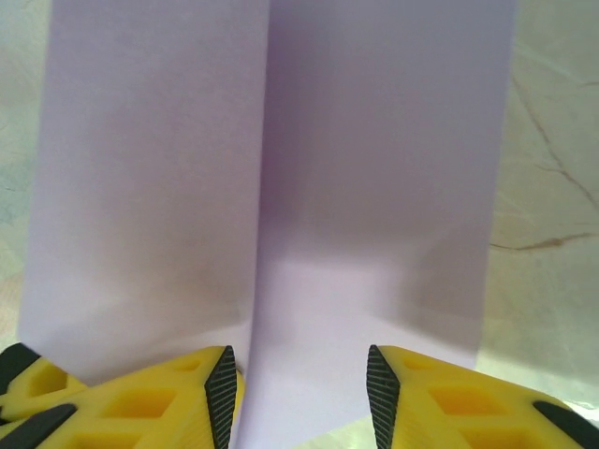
**How do the creased paper near x=374, y=168 and the surface at x=16, y=261 compare, which is closer to the camera?
(a) the surface at x=16, y=261 (b) the creased paper near x=374, y=168**
b

**How do the surface at x=348, y=185 and the surface at x=392, y=413 compare, which is closer to the camera?
(a) the surface at x=348, y=185 (b) the surface at x=392, y=413**
b

**How do the surface at x=504, y=76 and the surface at x=469, y=284 compare, which is closer to the camera?
(a) the surface at x=469, y=284 (b) the surface at x=504, y=76**
b

**How do the surface at x=554, y=228 and the surface at x=328, y=361 compare, which is closer to the camera?
(a) the surface at x=554, y=228 (b) the surface at x=328, y=361**
a

**Estimate the real-world distance between the surface at x=348, y=185 and the creased paper near x=374, y=168. Use inches.**
0.3 in

